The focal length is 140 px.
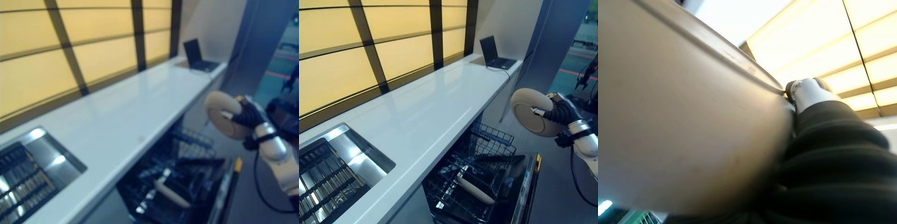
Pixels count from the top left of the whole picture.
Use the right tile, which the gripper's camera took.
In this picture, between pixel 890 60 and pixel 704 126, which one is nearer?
pixel 704 126

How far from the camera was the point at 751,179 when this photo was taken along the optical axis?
0.216ft

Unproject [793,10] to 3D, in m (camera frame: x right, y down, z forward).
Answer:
(0.244, -0.510, 0.701)

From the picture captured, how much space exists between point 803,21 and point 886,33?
13.80 inches

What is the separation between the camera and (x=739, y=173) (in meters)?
0.064

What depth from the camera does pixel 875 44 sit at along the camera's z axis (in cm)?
63.4

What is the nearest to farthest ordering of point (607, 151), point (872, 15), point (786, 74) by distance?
point (607, 151) < point (872, 15) < point (786, 74)

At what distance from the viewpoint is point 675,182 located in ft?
0.176

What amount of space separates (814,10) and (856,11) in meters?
0.175

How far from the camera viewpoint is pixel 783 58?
85.7 centimetres

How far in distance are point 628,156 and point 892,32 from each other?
3.040 ft

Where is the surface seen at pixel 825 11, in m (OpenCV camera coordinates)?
(0.369, -0.463, 0.644)

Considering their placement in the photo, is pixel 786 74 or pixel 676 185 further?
pixel 786 74

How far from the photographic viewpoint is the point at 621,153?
0.047m

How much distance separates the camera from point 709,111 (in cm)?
6.3

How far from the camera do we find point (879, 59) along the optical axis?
662 millimetres

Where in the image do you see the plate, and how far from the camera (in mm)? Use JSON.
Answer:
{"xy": [678, 117], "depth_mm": 56}

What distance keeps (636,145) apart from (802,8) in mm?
872
